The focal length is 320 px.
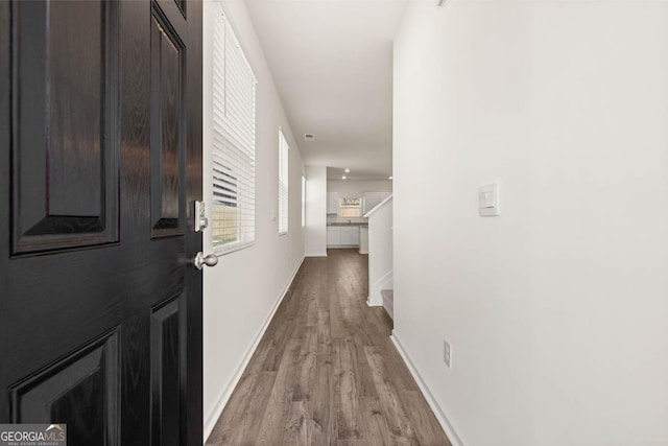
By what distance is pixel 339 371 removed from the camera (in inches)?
84.1

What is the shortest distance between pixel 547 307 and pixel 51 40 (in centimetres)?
118

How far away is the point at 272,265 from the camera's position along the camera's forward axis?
139 inches

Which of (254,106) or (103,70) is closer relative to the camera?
(103,70)

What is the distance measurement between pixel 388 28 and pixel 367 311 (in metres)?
2.73

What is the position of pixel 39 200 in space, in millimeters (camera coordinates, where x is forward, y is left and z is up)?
(467, 426, 33)

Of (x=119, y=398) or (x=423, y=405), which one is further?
(x=423, y=405)

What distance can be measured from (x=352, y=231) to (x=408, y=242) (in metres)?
9.23

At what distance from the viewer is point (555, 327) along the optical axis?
33.1 inches

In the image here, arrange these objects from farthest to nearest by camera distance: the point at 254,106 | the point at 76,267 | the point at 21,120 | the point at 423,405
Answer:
the point at 254,106
the point at 423,405
the point at 76,267
the point at 21,120

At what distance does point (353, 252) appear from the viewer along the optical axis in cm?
1023

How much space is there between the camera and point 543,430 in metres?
0.89

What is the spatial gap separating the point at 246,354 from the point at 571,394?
1977 mm

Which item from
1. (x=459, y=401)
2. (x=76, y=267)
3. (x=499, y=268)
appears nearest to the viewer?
(x=76, y=267)

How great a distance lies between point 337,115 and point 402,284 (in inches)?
120

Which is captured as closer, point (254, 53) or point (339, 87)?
point (254, 53)

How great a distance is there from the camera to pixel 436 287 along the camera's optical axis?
170 centimetres

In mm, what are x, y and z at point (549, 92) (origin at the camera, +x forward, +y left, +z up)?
(854, -569, 345)

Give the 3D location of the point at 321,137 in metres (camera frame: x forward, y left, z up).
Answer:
(5.96, 0.22, 1.58)

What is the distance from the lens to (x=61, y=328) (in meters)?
0.50

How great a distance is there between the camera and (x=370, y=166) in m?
8.91

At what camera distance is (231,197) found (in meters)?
2.02

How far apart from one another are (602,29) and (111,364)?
4.09 feet
